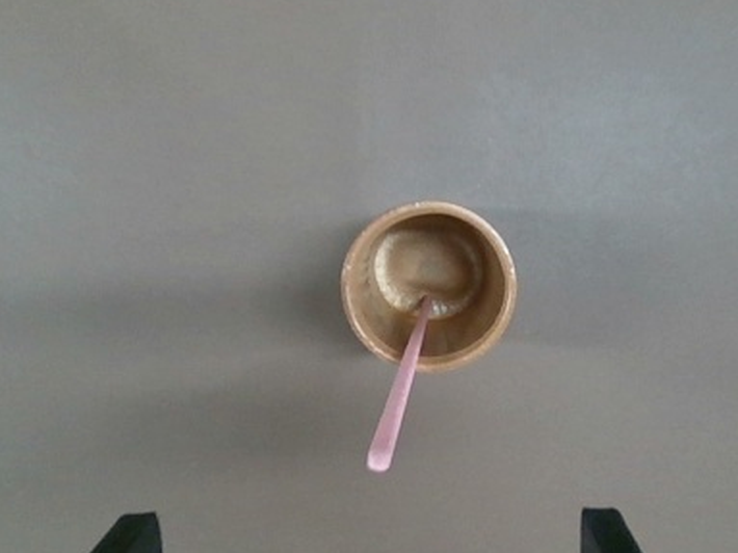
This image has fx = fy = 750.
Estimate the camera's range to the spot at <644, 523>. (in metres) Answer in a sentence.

In camera coordinates, the spot at <644, 523> has a depth of 0.470 m.

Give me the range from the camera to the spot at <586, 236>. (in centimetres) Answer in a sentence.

The z-distance from the camera to the spot at <586, 236> is 45.6 cm.

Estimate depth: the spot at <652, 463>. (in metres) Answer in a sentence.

In this image, the depth of the spot at <652, 463> is roughly 0.466 m.

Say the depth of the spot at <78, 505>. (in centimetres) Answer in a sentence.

In this image, the depth of the spot at <78, 505> is roughly 50.6 cm.

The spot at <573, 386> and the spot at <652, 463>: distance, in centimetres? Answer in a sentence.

The distance from the spot at <573, 386> to the spot at <652, 463> is 7.1 cm.

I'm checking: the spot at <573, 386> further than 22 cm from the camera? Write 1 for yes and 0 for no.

1

